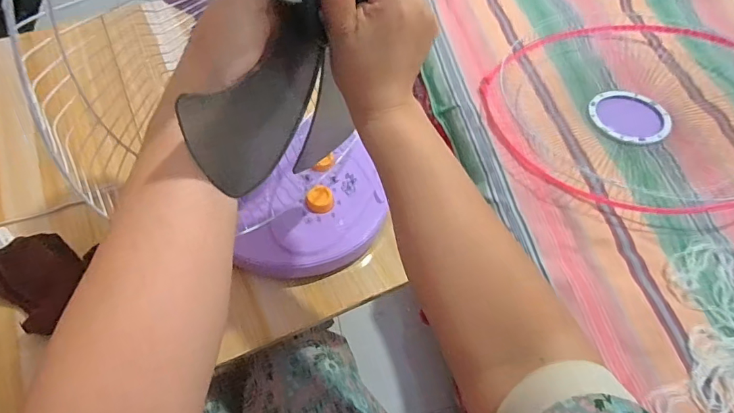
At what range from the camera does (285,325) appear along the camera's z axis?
529mm

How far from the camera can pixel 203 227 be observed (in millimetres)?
253

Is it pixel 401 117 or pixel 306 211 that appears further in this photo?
pixel 306 211

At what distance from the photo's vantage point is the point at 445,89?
2.829 feet

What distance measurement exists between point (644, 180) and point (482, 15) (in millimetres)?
445

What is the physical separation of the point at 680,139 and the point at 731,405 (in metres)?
0.43

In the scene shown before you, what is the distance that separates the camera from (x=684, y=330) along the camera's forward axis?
588mm

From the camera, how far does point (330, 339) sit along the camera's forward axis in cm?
63.7

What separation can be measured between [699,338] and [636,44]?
0.57 m

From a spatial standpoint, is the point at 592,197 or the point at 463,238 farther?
the point at 592,197

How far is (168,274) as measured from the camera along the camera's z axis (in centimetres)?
23.0

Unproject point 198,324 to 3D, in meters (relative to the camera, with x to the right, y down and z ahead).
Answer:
(-0.094, 0.065, 0.245)

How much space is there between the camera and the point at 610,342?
591 millimetres

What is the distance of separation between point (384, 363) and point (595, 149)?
1.946 ft

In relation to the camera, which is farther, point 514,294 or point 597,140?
point 597,140

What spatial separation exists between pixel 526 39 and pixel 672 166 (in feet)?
1.12

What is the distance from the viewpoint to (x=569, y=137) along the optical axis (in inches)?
29.88

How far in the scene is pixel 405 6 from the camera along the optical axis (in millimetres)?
297

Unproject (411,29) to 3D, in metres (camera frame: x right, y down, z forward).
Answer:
(0.029, -0.119, 0.311)

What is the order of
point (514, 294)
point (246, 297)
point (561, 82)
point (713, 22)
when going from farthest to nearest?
point (713, 22), point (561, 82), point (246, 297), point (514, 294)

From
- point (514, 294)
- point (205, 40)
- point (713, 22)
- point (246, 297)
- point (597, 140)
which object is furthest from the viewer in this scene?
point (713, 22)

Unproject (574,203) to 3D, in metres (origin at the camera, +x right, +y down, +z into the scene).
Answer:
(0.298, -0.004, 0.684)

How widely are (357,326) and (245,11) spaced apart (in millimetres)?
852
